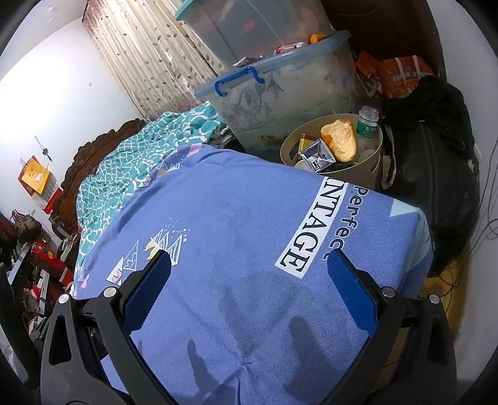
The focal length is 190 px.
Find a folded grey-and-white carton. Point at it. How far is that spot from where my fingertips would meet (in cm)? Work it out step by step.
Where the fingertips would meet: pixel (250, 253), depth ≈ 12.9 cm
Folded grey-and-white carton: pixel (317, 155), depth ≈ 29.9 cm
Ahead = object depth − fingertip depth = 29.9 − 12.9 = 17.0 cm
Right of the fingertips ≈ 11.3 cm
Down from the fingertips ≈ -11.1 cm
Distance = √(ahead² + right² + down²) = √(17.0² + 11.3² + (-11.1)²) = 23.2 cm
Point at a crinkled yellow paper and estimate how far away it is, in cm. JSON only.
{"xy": [340, 140], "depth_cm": 31.3}
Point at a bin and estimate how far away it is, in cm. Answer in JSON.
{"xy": [373, 165], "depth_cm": 28.2}
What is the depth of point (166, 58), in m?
1.220
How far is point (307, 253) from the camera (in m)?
0.197
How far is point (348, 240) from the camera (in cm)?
18.0
